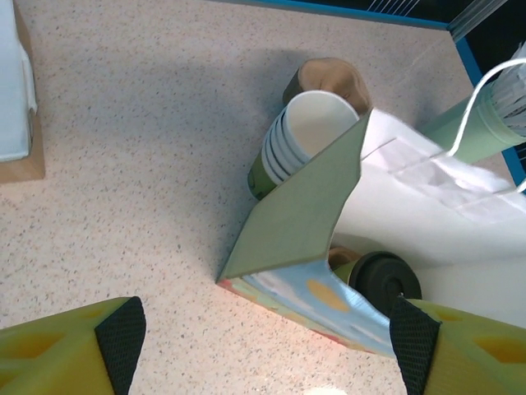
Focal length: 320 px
Q1. To back away from the takeout coffee at column 380, row 280, should the gripper move toward the left or right side of the image?
Options: left | right
A1. left

Q2. With pixel x increasing to the right, is the takeout coffee at column 380, row 280's x-coordinate minus the image centre's x positive or negative?
Options: negative | positive
A2. positive

